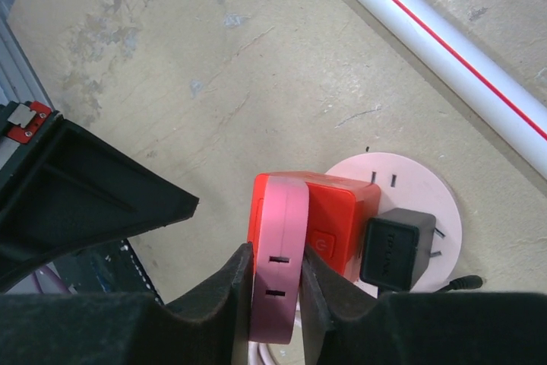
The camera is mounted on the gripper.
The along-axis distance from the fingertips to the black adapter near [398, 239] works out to 1.2cm.
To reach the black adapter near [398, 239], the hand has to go right.
